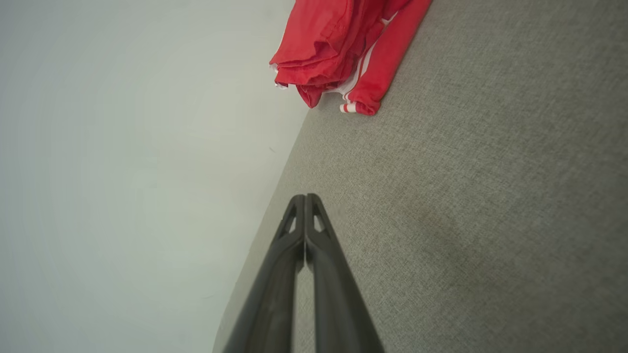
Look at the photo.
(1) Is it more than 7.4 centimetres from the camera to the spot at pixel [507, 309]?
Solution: Yes
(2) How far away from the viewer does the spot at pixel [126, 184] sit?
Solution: About 53.7 centimetres
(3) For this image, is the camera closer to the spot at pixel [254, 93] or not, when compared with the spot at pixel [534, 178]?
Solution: No
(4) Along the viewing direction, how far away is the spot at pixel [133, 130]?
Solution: About 49.2 centimetres
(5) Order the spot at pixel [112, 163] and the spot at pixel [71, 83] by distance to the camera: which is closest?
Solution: The spot at pixel [71, 83]
